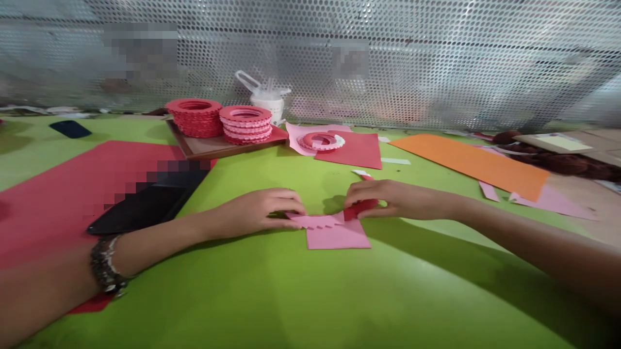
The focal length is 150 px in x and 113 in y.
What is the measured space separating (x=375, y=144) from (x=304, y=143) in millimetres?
197

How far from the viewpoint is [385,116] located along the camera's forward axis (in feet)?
1.855

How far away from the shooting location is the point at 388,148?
1.360 ft

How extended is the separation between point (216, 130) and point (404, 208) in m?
0.440

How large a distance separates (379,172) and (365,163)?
0.128 feet

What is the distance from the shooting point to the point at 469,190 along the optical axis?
0.959 feet

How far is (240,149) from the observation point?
352 mm

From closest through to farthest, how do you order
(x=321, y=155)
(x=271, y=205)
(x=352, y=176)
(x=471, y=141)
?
(x=271, y=205) < (x=352, y=176) < (x=321, y=155) < (x=471, y=141)

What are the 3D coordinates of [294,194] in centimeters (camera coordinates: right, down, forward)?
(-1.5, 3.7, 20.6)

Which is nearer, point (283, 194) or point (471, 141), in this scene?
point (283, 194)

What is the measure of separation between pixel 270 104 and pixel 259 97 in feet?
0.114

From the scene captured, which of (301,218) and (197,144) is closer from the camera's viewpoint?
(301,218)

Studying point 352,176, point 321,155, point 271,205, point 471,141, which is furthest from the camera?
point 471,141

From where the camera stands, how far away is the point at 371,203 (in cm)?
23.6

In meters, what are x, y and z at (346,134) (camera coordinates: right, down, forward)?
(0.127, -0.161, 0.472)

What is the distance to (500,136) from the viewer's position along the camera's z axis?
0.519 metres

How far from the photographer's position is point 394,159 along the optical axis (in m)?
0.370

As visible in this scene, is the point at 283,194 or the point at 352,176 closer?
the point at 283,194

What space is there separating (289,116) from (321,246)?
0.548 m

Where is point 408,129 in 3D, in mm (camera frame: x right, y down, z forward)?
(385, -219, 573)

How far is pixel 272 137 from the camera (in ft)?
1.309

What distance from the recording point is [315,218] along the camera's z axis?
0.681 ft

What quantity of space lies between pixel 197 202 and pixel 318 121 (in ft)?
1.659
